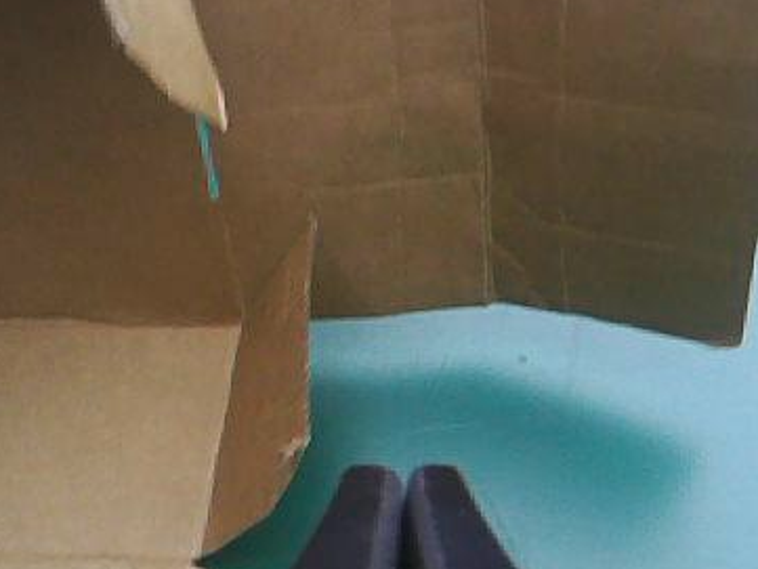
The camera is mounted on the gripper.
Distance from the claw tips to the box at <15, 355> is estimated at 33.7 centimeters.
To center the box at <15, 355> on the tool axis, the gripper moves 15.3 centimeters left and 11.0 centimeters down.
